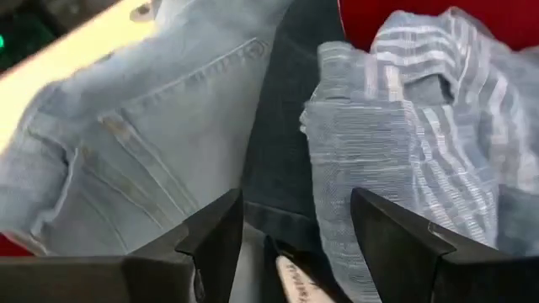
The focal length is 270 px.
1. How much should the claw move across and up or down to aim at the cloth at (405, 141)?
right: 0.046 m, up: 0.022 m
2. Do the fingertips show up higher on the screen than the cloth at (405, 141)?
no
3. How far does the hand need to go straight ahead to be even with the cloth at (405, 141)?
0.012 m
